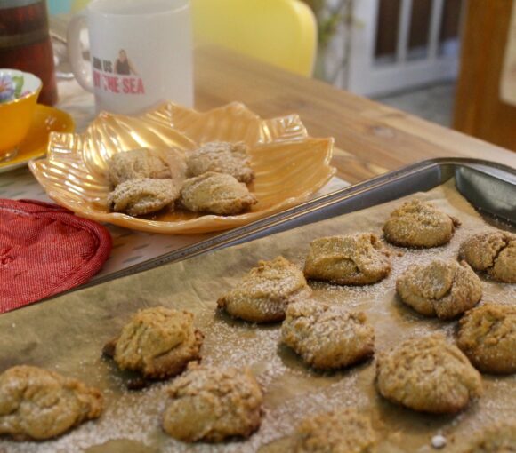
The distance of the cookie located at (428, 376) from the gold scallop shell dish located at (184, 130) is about 0.299 m.
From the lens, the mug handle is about 0.823 m away.
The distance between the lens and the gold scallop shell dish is 0.776 m.
